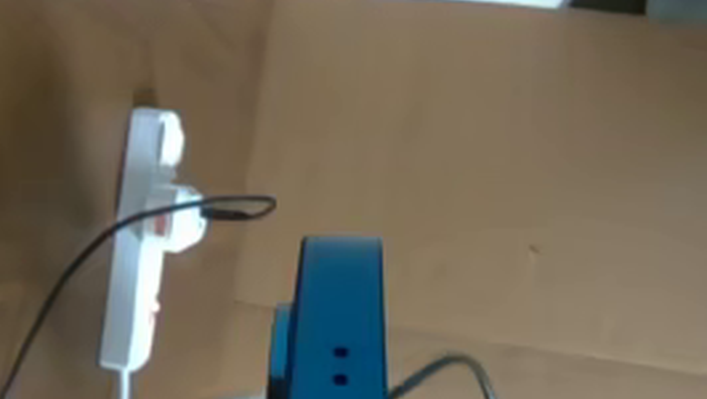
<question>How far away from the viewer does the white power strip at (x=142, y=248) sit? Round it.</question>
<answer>It's about 66 centimetres away.</answer>
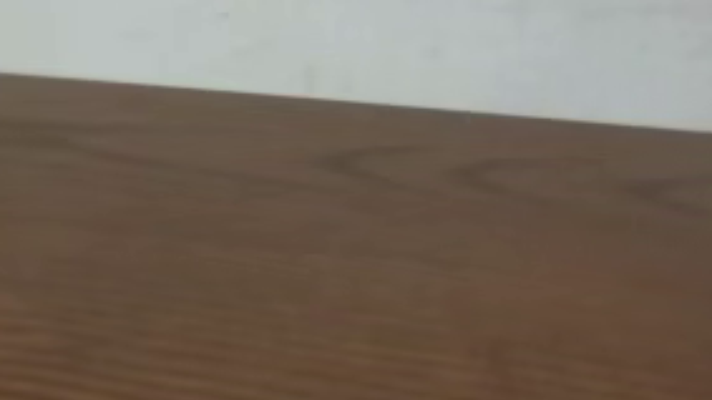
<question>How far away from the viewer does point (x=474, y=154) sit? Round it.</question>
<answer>It's about 55 centimetres away.</answer>
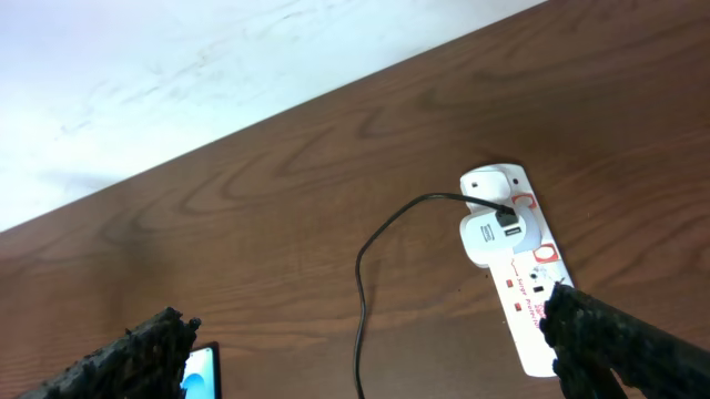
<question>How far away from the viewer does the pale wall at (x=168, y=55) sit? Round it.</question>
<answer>It's about 45 centimetres away.</answer>
